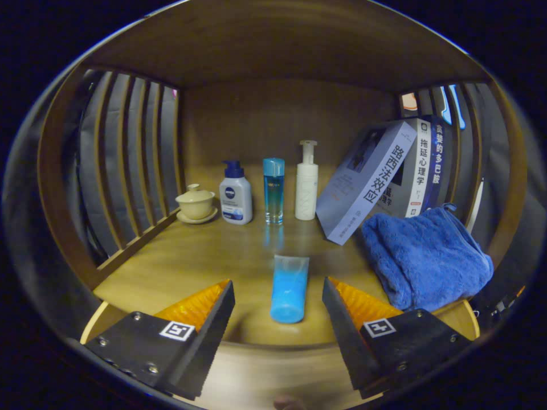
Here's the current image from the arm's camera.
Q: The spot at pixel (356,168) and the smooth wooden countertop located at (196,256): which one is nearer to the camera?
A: the smooth wooden countertop located at (196,256)
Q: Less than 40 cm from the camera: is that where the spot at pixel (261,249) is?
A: yep
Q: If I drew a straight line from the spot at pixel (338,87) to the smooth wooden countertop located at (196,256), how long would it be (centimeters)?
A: 48.5 cm
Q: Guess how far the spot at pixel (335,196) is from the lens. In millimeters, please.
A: 333 mm
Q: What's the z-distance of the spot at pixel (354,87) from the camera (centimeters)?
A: 32.3 cm
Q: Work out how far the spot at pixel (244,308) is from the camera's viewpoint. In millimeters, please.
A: 163 mm
